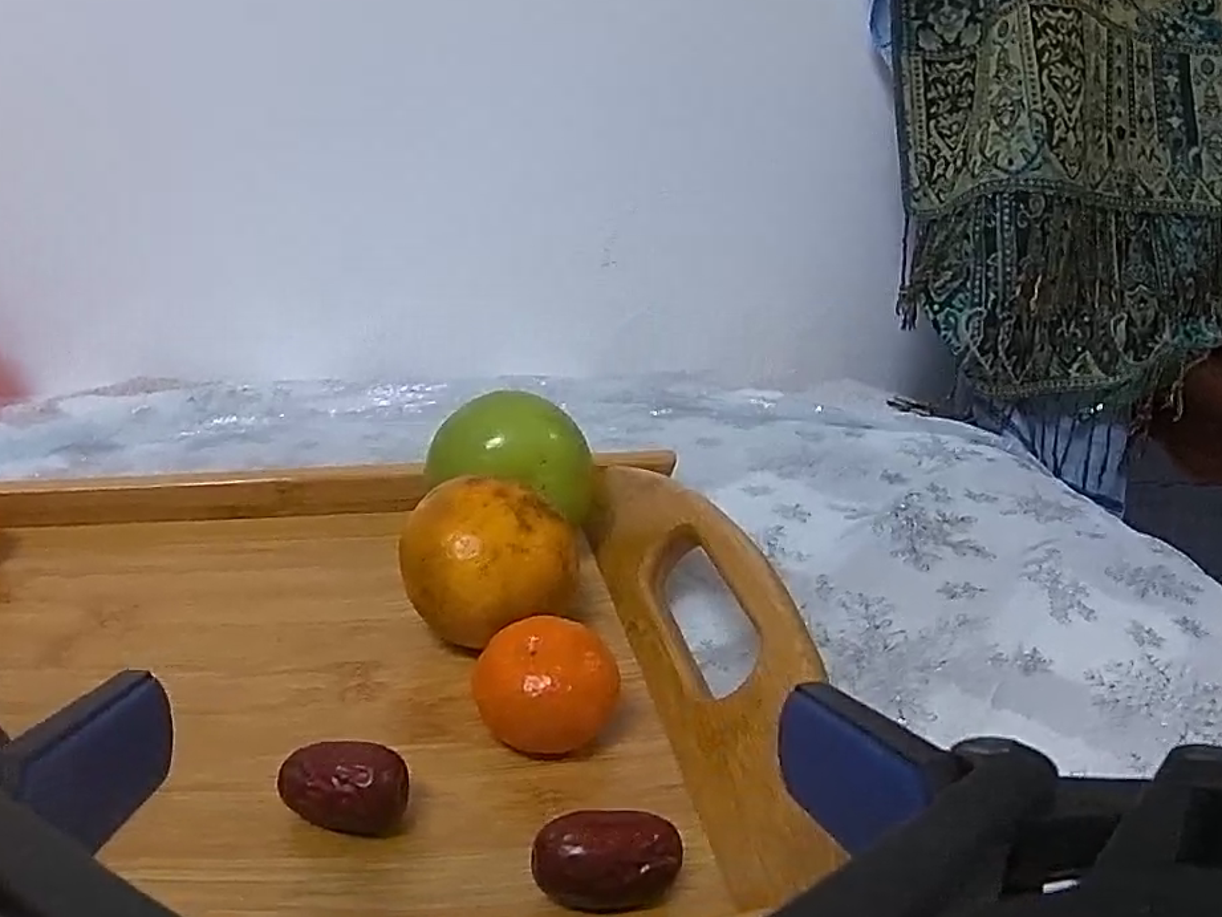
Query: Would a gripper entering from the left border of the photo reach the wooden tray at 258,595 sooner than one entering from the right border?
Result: yes
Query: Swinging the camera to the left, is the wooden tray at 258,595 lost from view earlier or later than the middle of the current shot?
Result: later
